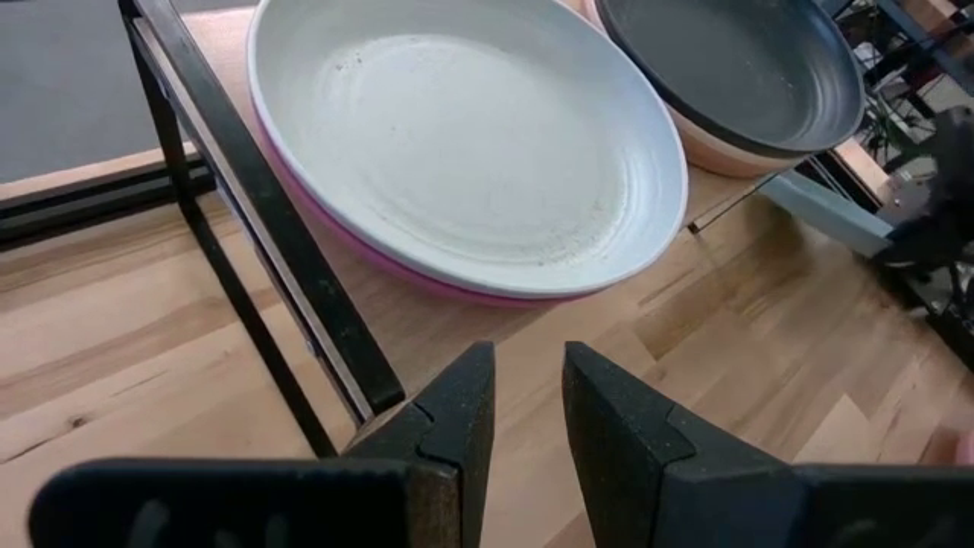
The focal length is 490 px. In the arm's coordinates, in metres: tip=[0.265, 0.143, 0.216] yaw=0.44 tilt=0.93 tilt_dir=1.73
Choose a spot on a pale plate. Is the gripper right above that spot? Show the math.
Pale plate: at (472, 131)
Where the gripper would land: (378, 493)
Offset right in the picture ≈ 0.004 m
Offset up in the picture ≈ 0.141 m
Picture right, in the arm's axes = (cos(yaw), sin(yaw)) = (cos(0.44), sin(0.44)) = (0.905, 0.426)
Picture up, in the arm's axes = (-sin(yaw), cos(yaw)) = (-0.426, 0.905)
Move = offset right · picture right + offset up · picture up = 0.004 · (0.905, 0.426) + 0.141 · (-0.426, 0.905) = (-0.056, 0.129) m
Target = tip + move = (0.265, 0.143) + (-0.056, 0.129) = (0.209, 0.272) m
Length of the move = √((-0.056)² + 0.129²) = 0.141 m
Lined up (within 0.02 m)? 0.141 ≥ 0.02, so no
